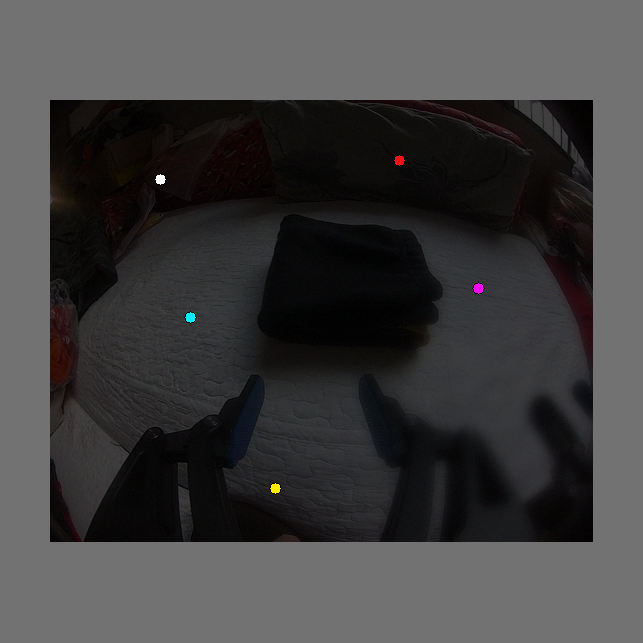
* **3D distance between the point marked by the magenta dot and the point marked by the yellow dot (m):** 0.359
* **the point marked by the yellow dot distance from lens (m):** 0.144
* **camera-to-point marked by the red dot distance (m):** 0.328
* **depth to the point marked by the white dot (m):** 0.432
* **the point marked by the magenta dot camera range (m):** 0.255
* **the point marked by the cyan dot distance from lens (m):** 0.235
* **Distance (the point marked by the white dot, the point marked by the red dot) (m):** 0.715
